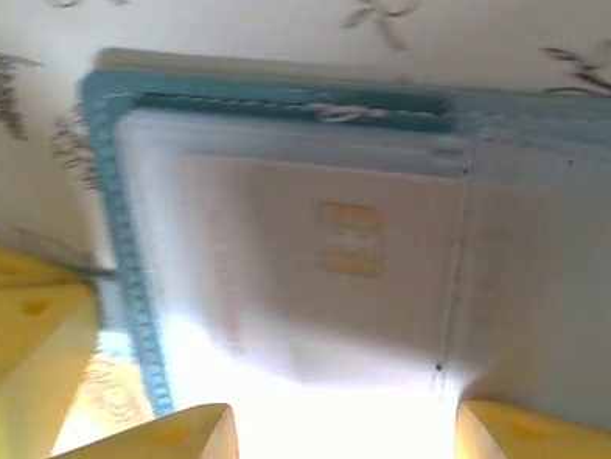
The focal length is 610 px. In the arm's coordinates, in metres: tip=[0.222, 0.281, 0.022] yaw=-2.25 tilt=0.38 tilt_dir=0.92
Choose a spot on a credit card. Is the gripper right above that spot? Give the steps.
Credit card: pixel (308, 268)
Spot straight below the gripper: (365, 400)
Error right in the image ≈ -0.009 m
Error up in the image ≈ 0.024 m
Image right, in the arm's axes = (cos(yaw), sin(yaw)) = (cos(-2.25), sin(-2.25)) = (-0.628, -0.778)
Image up, in the arm's axes = (-sin(yaw), cos(yaw)) = (0.778, -0.628)
Move = error right × image right + error up × image up = -0.009 × (-0.628, -0.778) + 0.024 × (0.778, -0.628) = (0.024, -0.008) m
Goal = tip + move = (0.222, 0.281) + (0.024, -0.008) = (0.246, 0.273) m
Distance to move = √(0.024² + (-0.008)²) = 0.025 m
Lined up (within 0.02 m)? 0.025 ≥ 0.02, so no
